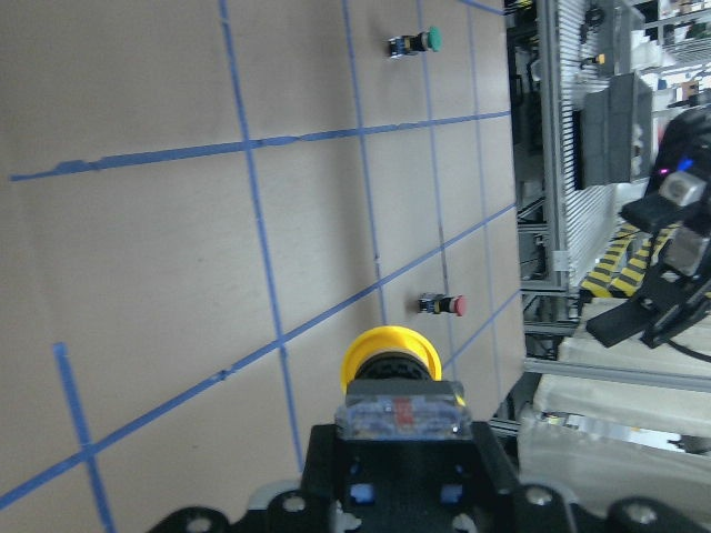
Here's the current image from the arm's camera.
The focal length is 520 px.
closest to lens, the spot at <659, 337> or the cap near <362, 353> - the cap near <362, 353>
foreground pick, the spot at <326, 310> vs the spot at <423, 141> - the spot at <326, 310>
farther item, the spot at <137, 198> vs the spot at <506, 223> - the spot at <506, 223>
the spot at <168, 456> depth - 51 centimetres
